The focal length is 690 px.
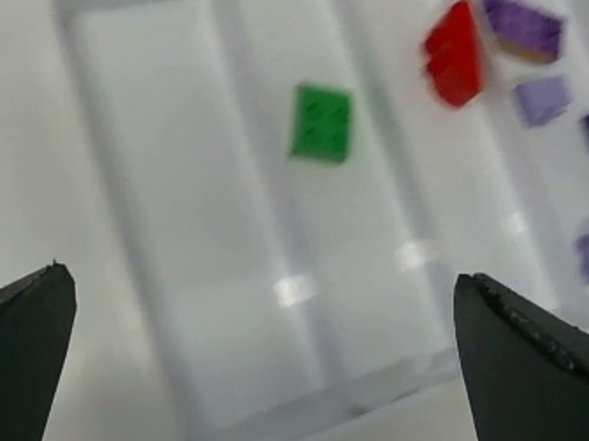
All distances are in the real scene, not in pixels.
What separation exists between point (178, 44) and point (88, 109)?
0.07 m

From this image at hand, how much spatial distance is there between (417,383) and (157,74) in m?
0.23

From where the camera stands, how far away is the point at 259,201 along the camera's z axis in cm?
39.9

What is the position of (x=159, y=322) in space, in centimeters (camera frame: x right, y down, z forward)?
(-7.2, 5.4, 36.8)

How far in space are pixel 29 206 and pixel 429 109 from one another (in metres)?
0.25

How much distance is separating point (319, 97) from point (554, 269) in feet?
0.61

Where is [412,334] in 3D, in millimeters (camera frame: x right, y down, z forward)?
(69, 66, 404)

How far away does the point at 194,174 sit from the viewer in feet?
1.29

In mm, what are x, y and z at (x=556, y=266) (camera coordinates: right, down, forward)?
(165, 29, 434)

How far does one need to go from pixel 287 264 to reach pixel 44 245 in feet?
0.43

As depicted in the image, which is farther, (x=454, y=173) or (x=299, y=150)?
(x=454, y=173)

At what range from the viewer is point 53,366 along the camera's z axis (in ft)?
0.46

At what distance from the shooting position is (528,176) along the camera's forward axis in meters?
0.44

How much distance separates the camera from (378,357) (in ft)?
1.30

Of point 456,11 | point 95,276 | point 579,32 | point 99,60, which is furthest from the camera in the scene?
point 579,32

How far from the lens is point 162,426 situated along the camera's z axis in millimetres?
359

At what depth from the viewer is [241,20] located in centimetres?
42.0

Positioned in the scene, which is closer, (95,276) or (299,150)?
(95,276)

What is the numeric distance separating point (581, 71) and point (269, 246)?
0.863 feet

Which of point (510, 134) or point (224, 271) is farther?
point (510, 134)

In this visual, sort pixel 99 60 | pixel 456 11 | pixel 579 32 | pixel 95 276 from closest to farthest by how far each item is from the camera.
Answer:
pixel 95 276 < pixel 99 60 < pixel 456 11 < pixel 579 32

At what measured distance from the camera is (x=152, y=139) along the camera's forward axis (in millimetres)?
390

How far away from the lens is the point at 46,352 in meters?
0.14
